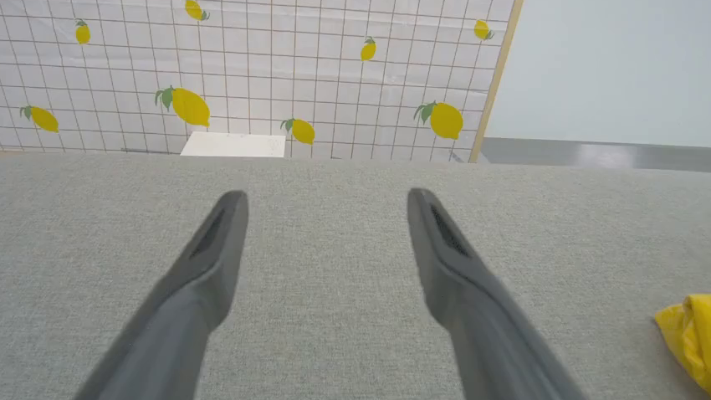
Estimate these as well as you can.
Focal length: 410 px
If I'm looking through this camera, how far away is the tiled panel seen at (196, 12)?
~75.8 centimeters.
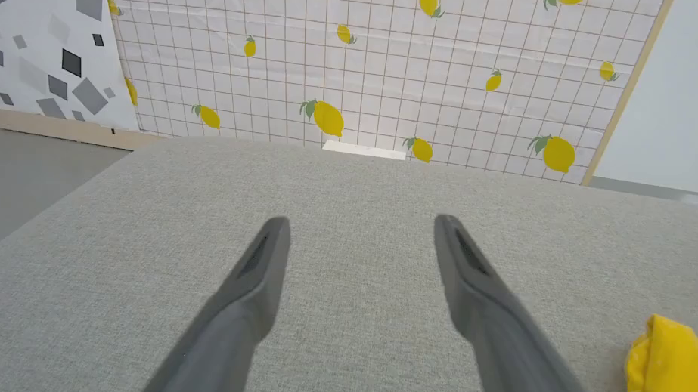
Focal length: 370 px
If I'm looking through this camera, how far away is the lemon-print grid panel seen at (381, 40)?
~84.6 centimeters.
